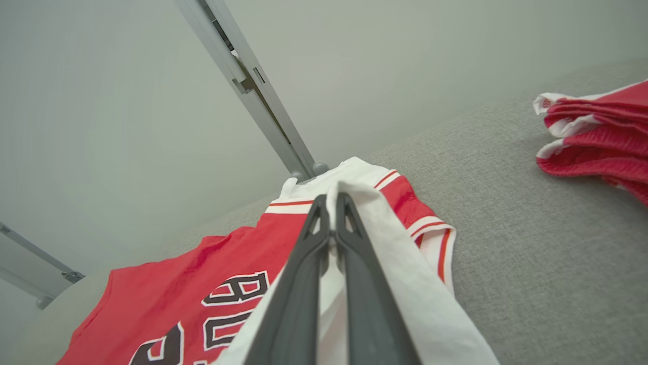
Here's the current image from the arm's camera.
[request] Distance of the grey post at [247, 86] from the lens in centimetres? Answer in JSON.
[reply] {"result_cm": 54.8}
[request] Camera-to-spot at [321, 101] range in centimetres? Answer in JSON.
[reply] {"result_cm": 56.4}
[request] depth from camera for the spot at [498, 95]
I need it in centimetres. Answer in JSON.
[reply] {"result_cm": 55.0}
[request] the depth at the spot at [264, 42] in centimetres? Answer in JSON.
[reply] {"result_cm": 49.7}
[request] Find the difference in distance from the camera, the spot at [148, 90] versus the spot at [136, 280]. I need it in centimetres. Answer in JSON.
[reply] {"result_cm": 23.0}
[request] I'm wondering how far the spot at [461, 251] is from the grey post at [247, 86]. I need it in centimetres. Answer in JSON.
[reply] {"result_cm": 52.8}
